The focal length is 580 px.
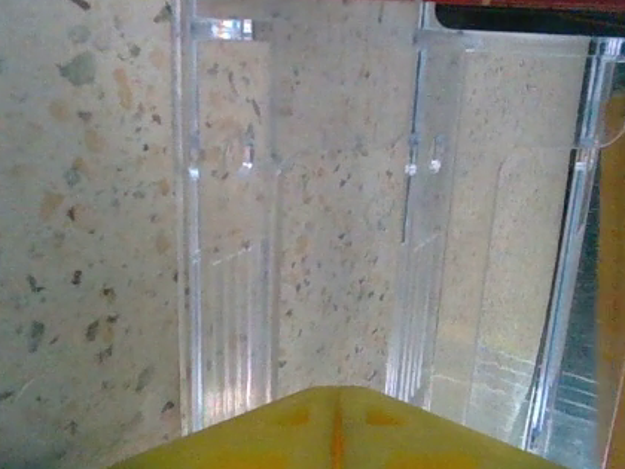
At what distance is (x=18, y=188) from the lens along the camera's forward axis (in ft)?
0.200

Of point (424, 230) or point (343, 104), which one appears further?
point (424, 230)

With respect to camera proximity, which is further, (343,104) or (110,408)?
(343,104)

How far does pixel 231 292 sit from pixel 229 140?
1.00 inches

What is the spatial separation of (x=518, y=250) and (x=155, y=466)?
26.5 cm

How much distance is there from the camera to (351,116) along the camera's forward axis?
120 millimetres

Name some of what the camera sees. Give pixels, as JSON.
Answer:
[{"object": "clear acrylic stand", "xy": [296, 219]}]

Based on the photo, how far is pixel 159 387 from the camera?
3.41 inches

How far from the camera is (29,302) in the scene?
6.5cm

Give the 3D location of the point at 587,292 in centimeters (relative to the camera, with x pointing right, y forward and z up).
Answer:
(6.0, 12.6, -1.3)

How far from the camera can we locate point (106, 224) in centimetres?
7.2

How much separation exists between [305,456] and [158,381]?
0.091ft

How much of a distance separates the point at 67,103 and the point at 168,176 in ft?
0.060

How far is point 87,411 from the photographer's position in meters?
0.076

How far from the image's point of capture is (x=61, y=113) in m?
0.063

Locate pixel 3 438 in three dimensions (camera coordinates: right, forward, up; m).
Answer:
(-0.034, 0.066, -0.023)

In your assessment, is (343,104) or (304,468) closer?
(304,468)

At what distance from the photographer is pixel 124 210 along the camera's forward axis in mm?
74
